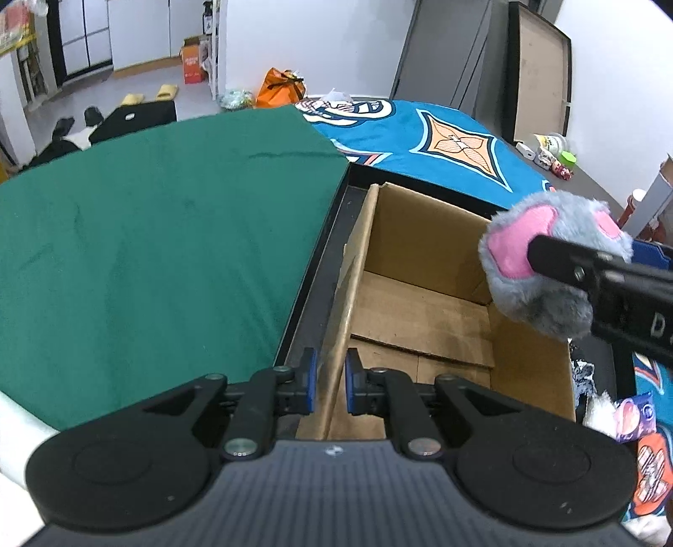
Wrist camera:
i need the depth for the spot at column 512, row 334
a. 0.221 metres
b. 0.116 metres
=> a
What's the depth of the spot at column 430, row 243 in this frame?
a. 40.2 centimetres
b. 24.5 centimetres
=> b
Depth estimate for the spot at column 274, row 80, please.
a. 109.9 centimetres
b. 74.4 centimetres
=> a
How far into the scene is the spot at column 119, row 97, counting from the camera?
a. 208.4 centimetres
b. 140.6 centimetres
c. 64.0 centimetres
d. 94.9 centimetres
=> b
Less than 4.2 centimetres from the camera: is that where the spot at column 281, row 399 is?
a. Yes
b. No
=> b
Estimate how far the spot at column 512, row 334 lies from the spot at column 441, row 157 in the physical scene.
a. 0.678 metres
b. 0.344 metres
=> b
